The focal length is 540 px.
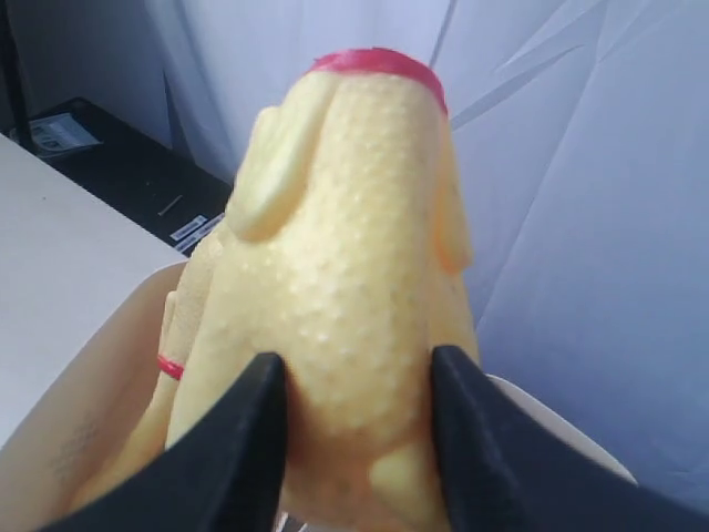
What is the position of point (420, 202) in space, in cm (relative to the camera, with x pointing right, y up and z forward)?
(1.5, 0.9, 12.3)

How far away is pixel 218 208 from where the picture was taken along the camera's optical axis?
102.6cm

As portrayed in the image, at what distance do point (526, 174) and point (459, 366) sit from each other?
17.10 inches

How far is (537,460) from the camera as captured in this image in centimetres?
7.4

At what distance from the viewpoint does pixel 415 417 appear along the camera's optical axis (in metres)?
0.106

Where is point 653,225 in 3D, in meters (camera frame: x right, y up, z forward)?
(0.249, 0.015, 0.458)

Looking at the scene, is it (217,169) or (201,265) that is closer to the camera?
(201,265)

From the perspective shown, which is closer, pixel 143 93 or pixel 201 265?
pixel 201 265

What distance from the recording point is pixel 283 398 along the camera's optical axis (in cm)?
11.0

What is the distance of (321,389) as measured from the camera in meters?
0.106

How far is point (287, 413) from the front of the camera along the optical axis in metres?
0.112

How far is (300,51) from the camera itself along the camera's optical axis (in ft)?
2.010

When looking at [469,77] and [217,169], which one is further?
[217,169]

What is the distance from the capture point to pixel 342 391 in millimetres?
104

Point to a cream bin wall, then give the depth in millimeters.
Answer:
(94,388), 411 millimeters

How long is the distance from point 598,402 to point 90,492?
492mm

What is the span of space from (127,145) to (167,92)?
0.594ft

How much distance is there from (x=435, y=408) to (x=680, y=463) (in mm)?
581
